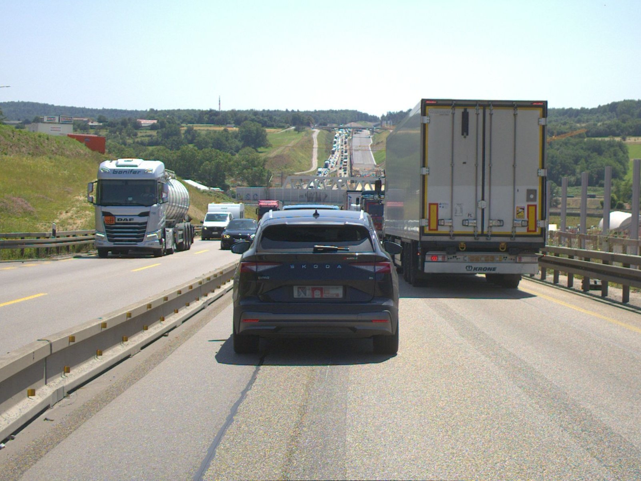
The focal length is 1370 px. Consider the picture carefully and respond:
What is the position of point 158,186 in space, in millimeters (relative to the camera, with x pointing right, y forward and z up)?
(-6343, 54013, 2121)

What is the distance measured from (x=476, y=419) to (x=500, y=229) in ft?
57.2

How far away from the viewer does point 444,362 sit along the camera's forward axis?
48.0ft

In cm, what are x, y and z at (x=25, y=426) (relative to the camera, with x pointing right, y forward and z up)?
(-202, 946, -127)

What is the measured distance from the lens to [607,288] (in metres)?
30.4

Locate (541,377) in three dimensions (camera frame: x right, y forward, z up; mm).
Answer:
(2167, 13453, -1334)

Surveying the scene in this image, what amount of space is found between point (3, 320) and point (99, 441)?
36.1 ft

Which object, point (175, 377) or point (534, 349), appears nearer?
point (175, 377)

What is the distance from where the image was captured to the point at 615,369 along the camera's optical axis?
1422 cm

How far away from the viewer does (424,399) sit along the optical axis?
11685 millimetres

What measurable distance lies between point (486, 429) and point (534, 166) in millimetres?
18181

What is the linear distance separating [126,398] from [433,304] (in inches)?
542

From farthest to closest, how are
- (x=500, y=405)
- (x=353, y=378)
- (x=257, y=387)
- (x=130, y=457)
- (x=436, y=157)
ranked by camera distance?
(x=436, y=157), (x=353, y=378), (x=257, y=387), (x=500, y=405), (x=130, y=457)

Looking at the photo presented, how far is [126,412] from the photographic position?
10764 millimetres

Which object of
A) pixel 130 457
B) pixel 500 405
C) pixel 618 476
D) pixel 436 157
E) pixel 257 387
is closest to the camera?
pixel 618 476

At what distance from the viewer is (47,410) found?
33.5ft

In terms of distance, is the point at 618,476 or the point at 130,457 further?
the point at 130,457

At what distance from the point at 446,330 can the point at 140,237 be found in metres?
34.2

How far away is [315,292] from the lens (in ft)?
45.8

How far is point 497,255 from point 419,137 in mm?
5453

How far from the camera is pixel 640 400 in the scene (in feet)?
38.8

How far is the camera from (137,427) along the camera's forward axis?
9.93 meters

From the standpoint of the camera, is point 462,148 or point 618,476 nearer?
point 618,476
